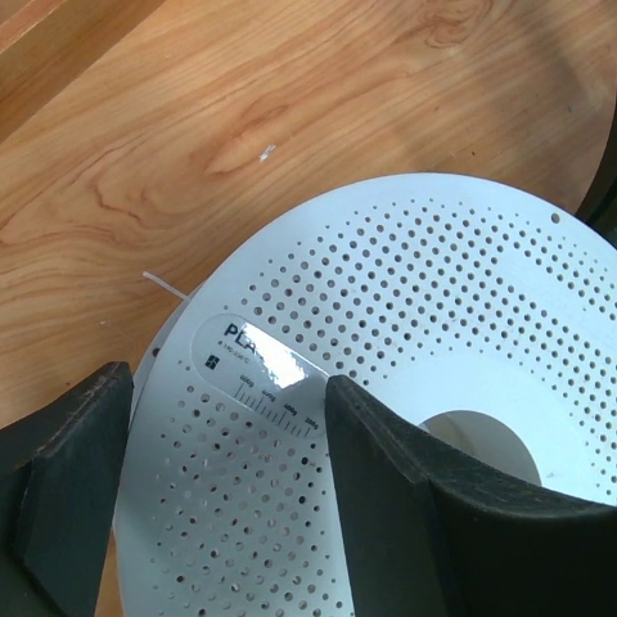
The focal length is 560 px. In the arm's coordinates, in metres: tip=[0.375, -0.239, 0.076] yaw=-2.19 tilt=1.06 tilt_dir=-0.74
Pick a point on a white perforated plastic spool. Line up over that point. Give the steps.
White perforated plastic spool: at (427, 282)
Where the gripper would land: (228, 383)
Gap right in the image ≈ 0.060 m
Gap up in the image ≈ 0.032 m
Image right, in the arm's axes = (cos(yaw), sin(yaw)) = (cos(-2.19), sin(-2.19)) = (-0.580, -0.814)
Image up, in the arm's axes = (-sin(yaw), cos(yaw)) = (0.814, -0.580)
Move = gap right × image right + gap up × image up = 0.060 × (-0.580, -0.814) + 0.032 × (0.814, -0.580) = (-0.009, -0.067) m
Target = tip + move = (0.375, -0.239) + (-0.009, -0.067) = (0.366, -0.306) m
Length of the move = √((-0.009)² + (-0.067)²) = 0.068 m
Lined up before moving (within 0.02 m)? 0.068 ≥ 0.02, so no
